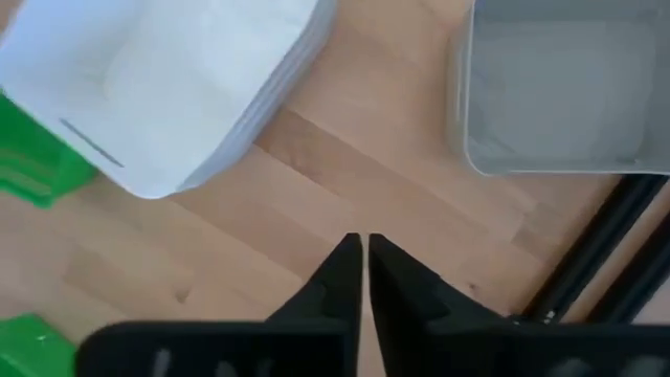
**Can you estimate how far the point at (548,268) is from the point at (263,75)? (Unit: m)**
0.33 m.

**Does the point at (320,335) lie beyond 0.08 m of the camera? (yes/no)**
No.

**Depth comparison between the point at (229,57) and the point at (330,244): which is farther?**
The point at (330,244).

